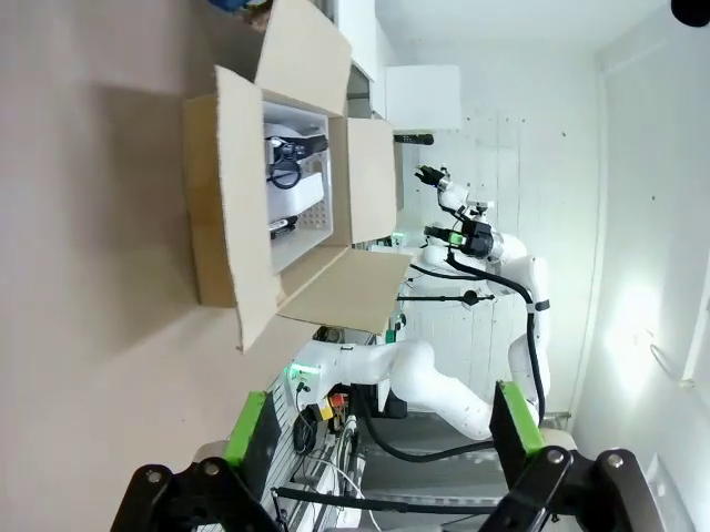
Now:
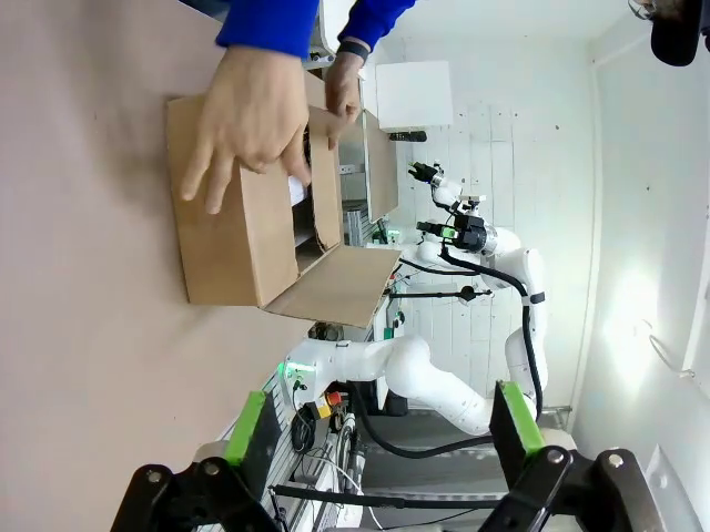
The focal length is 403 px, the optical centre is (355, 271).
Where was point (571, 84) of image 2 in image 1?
[579, 92]
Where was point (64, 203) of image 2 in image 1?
[79, 202]
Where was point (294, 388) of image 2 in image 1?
[298, 389]
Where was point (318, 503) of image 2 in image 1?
[319, 505]
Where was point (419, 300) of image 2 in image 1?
[421, 303]
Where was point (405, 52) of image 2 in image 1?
[415, 54]
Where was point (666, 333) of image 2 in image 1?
[667, 342]
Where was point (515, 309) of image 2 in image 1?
[518, 315]
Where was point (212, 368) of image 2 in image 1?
[221, 370]
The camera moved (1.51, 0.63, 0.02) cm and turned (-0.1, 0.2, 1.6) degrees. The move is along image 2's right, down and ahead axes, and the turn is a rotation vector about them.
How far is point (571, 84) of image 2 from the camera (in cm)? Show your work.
In image 1: (579, 92)
Lens distortion: too large to triangulate
Depth by eye ≈ 285.6 cm
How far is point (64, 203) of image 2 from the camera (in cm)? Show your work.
In image 1: (79, 202)
Lens distortion: too large to triangulate
Depth by eye ≈ 28.3 cm
